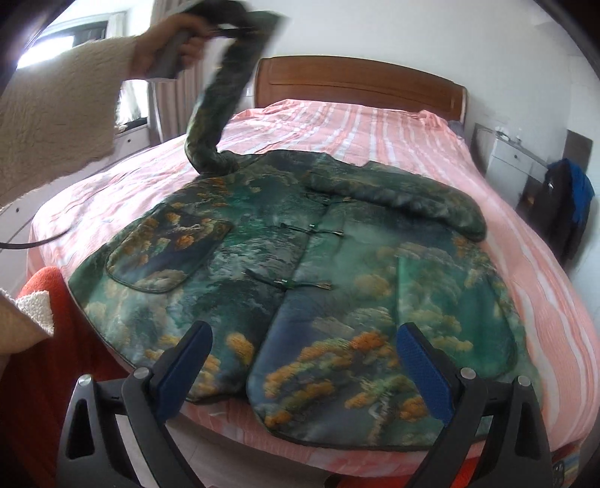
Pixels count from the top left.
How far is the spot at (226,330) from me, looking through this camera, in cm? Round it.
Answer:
The spot at (226,330) sits about 17 cm away.
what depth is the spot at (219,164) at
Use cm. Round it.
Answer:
It's roughly 41 cm from the lens.
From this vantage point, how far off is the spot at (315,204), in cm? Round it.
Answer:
About 35 cm from the camera.
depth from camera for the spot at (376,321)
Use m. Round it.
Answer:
0.18 m or so.
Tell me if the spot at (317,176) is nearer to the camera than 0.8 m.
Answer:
yes
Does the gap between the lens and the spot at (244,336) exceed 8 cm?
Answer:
yes
